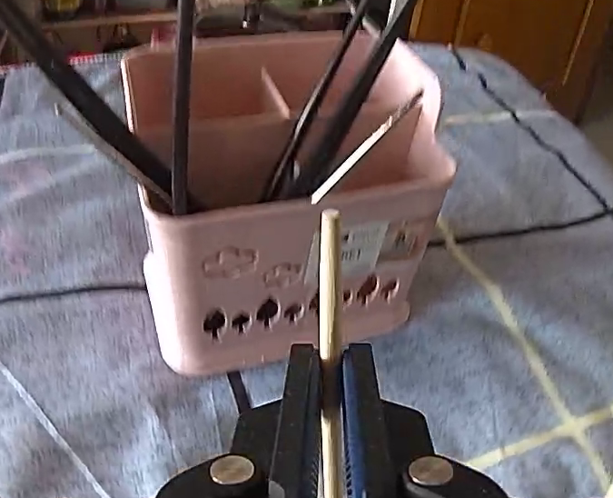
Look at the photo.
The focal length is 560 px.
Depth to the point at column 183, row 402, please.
27.5 centimetres.
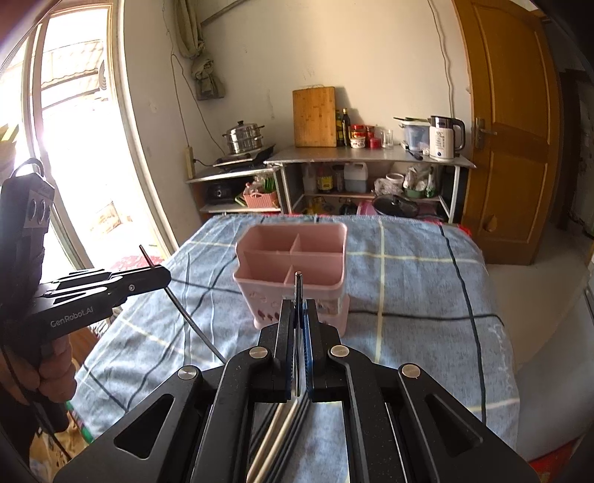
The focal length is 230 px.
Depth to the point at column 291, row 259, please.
30.9 centimetres.
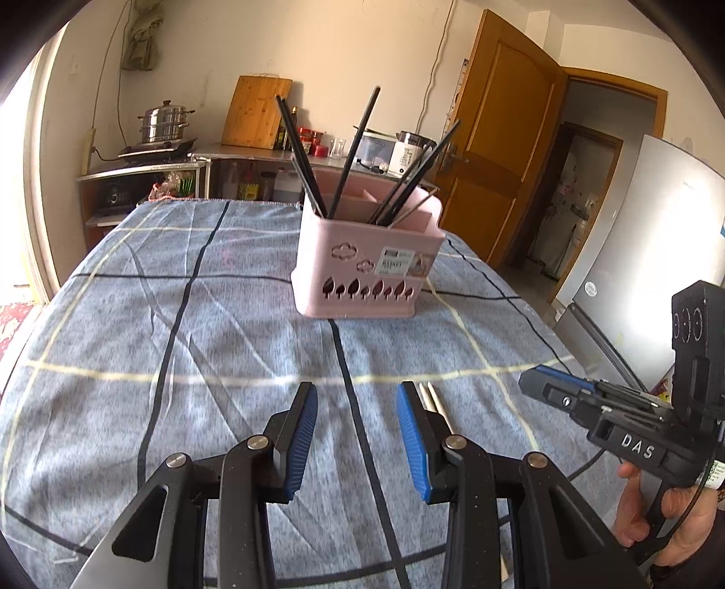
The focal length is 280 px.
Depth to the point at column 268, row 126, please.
120.0 centimetres.
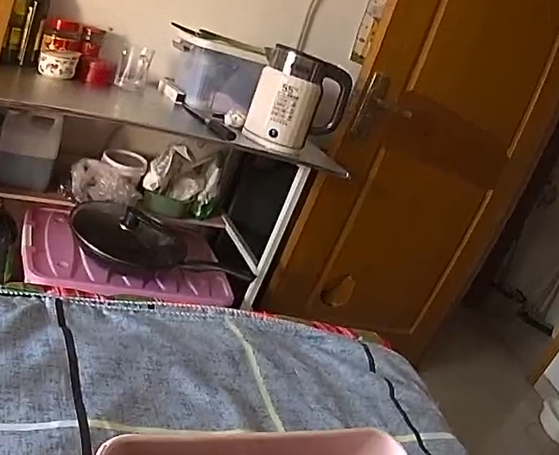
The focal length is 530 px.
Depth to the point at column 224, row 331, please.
49.9 centimetres.
